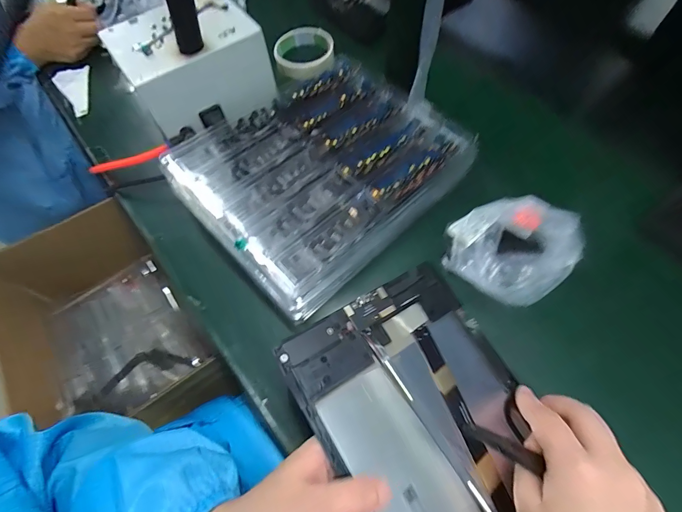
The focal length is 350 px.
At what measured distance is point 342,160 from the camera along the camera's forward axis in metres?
0.382

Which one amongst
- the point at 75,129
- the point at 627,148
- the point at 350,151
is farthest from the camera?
the point at 627,148

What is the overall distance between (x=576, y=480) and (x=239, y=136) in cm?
40.8

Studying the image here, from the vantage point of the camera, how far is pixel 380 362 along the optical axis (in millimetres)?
248

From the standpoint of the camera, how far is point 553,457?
0.203 meters

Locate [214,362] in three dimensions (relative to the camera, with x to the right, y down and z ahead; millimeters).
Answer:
(-195, 165, 545)

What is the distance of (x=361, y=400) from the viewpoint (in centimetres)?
23.2

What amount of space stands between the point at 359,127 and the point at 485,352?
0.918 feet

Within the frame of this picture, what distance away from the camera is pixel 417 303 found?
0.276 m

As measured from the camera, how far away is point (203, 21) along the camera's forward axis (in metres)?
0.433

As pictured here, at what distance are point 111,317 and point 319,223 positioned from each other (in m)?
0.648

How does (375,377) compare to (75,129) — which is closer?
(375,377)

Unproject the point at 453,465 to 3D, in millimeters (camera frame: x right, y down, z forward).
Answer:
(74, 139, 233)

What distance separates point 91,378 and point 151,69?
0.543 metres

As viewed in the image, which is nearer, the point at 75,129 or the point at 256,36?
the point at 256,36

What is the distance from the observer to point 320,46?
1.815 ft

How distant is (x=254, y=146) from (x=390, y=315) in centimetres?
24.5

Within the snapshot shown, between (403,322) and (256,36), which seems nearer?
(403,322)

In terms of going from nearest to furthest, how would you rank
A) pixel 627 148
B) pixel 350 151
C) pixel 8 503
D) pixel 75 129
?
1. pixel 8 503
2. pixel 350 151
3. pixel 75 129
4. pixel 627 148

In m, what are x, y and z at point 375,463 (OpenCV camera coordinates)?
(0.021, 0.128, 0.217)

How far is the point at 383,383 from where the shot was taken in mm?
242

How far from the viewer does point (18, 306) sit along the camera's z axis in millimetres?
707

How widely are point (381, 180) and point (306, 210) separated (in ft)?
0.278
